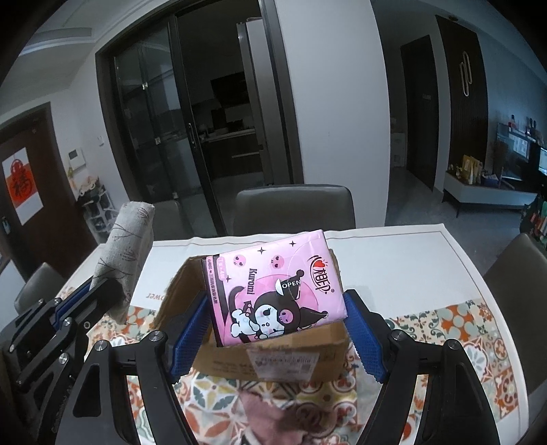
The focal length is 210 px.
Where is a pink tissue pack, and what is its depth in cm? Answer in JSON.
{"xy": [273, 291], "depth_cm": 10.3}
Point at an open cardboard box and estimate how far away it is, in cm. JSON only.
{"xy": [273, 356], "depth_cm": 19.3}
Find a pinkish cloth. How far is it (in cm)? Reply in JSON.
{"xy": [291, 414], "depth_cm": 22.2}
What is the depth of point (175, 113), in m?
1.237
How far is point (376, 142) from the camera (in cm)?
111.0
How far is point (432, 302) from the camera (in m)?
0.323
